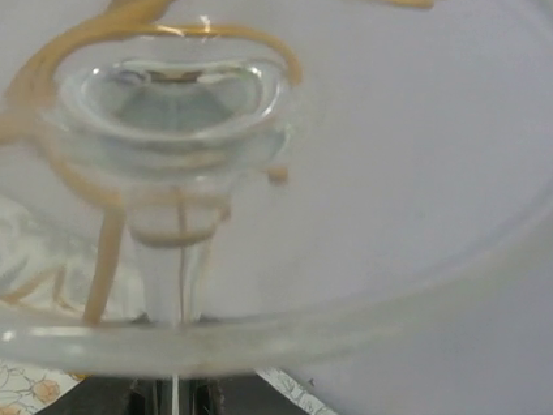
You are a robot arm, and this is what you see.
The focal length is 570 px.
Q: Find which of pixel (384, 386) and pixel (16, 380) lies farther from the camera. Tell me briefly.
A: Measured from the camera, the farther of pixel (384, 386) and pixel (16, 380) is pixel (384, 386).
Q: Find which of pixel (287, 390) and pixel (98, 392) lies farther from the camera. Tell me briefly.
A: Measured from the camera, the farther of pixel (287, 390) and pixel (98, 392) is pixel (287, 390).
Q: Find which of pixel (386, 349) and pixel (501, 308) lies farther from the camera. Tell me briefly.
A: Measured from the camera, the farther of pixel (386, 349) and pixel (501, 308) is pixel (386, 349).
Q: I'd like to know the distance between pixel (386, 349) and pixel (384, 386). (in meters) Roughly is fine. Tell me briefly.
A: From pixel (386, 349) to pixel (384, 386) it is 0.04 m.
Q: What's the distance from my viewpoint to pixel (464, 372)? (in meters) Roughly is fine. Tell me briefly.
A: Pixel (464, 372) is at a depth of 0.38 m.
